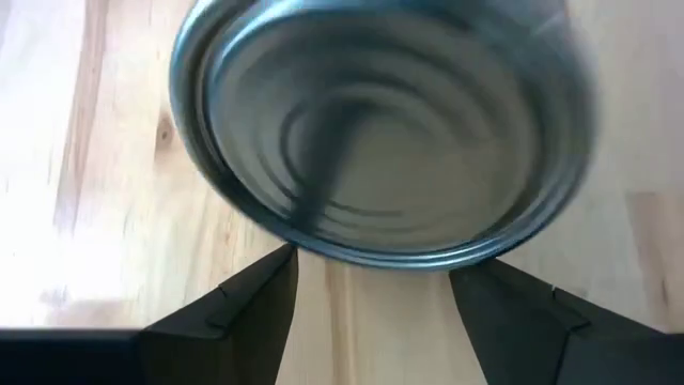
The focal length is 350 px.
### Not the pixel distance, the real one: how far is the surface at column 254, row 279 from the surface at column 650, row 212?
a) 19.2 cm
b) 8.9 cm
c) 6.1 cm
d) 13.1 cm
d)

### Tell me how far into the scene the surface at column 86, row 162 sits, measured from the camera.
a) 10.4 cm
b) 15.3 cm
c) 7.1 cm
b)

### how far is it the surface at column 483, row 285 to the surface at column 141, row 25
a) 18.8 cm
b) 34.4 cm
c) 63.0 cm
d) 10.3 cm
a)

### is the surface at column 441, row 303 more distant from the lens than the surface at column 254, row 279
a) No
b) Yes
b)

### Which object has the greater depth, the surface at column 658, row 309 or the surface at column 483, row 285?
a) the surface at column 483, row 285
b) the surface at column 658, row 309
b)

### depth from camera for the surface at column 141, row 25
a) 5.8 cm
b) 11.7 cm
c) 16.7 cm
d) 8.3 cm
c)

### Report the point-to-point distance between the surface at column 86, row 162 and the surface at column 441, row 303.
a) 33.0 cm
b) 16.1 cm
b)

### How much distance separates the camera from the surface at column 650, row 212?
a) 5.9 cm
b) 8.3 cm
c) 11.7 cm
c)

